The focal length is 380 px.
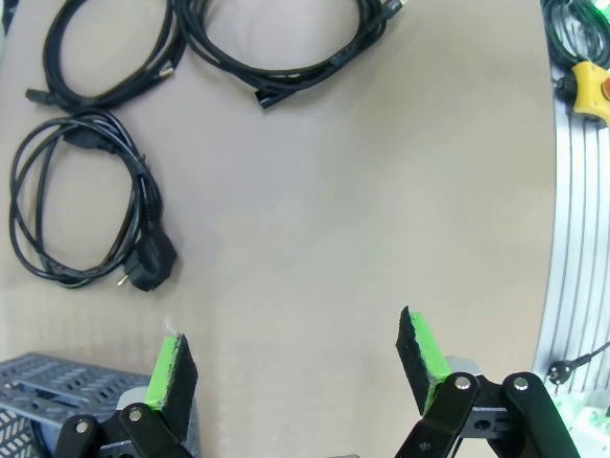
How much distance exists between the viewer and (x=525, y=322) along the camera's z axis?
298 millimetres

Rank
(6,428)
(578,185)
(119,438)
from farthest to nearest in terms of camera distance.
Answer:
(578,185) > (6,428) > (119,438)

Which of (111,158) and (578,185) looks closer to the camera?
(111,158)

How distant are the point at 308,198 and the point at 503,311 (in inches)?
7.80

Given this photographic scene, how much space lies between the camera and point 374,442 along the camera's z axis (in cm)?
29.7

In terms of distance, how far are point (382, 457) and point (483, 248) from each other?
0.208 meters

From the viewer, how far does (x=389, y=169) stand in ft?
0.984

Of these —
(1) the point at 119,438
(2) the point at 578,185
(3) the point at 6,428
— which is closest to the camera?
(1) the point at 119,438

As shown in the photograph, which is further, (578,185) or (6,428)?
(578,185)

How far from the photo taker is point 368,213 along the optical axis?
0.983 ft

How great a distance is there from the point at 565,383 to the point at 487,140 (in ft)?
1.306

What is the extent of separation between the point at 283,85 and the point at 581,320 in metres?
0.511

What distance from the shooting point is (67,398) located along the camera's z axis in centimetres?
22.0

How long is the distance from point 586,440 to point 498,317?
1.113ft

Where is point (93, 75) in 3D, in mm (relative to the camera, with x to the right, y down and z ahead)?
(-201, -147, 302)

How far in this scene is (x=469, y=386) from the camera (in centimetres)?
9.0

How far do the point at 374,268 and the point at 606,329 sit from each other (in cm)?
45.0

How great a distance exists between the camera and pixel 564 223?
17.33 inches

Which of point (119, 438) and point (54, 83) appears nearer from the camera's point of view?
point (119, 438)

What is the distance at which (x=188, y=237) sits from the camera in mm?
300

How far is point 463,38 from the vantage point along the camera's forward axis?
11.85 inches

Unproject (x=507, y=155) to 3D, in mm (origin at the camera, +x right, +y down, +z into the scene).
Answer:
(179, -66, 300)

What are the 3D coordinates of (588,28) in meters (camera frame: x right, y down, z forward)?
(0.457, -0.326, 0.423)
